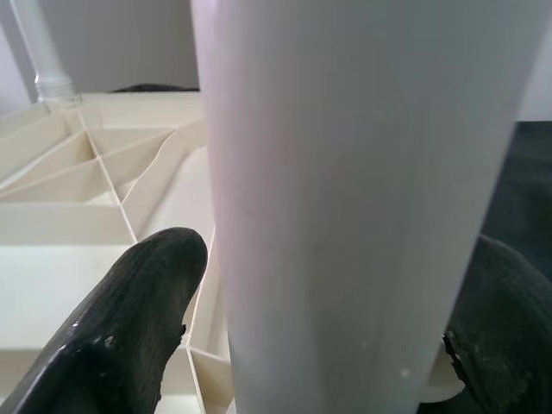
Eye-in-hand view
The spot at 462,374 or the spot at 52,128, farther from camera? -> The spot at 52,128
between the spot at 253,331 and the spot at 47,115 which is further from camera -> The spot at 47,115
The spot at 366,354 closer than 10 cm to the lens? -> Yes
What's the distance from my viewpoint to the spot at 506,274? -> Approximately 7 cm
Can you estimate how far the spot at 253,331 is from the spot at 366,354? -> Approximately 2 cm
Give me the depth of the spot at 474,321. -> Approximately 7 cm
